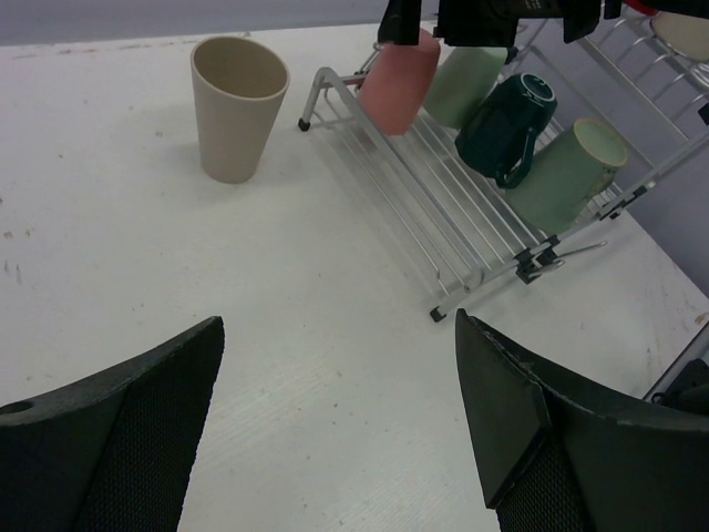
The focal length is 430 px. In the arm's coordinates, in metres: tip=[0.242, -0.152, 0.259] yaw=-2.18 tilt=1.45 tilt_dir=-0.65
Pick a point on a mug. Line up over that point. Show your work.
Mug: at (577, 166)
Where the gripper would land: (250, 467)
Gap right in the picture ~ 0.300 m
Gap up in the picture ~ 0.299 m
Picture right, in the arm's axes = (cos(yaw), sin(yaw)) = (cos(-2.18), sin(-2.18)) = (-0.572, -0.820)
Picture up, in the arm's axes = (-sin(yaw), cos(yaw)) = (0.820, -0.572)
Move = gap right * picture right + gap up * picture up = 0.300 * (-0.572, -0.820) + 0.299 * (0.820, -0.572) = (0.074, -0.417) m
Target = tip + move = (0.242, -0.152) + (0.074, -0.417) = (0.316, -0.569) m
Length of the move = sqrt(0.074**2 + (-0.417)**2) = 0.424 m
Lined up before moving (within 0.02 m)? 0.424 >= 0.02, so no
